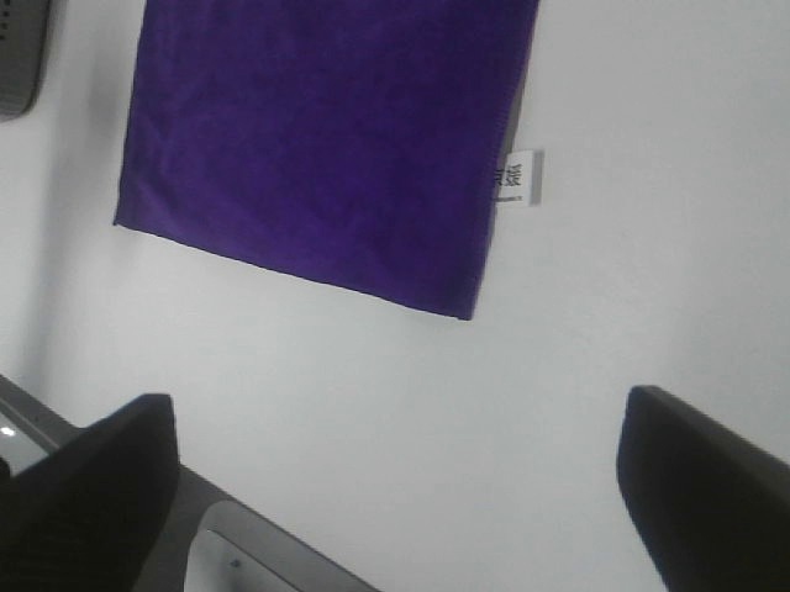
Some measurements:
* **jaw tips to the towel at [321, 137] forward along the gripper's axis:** 0.237 m
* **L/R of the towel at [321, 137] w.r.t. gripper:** left
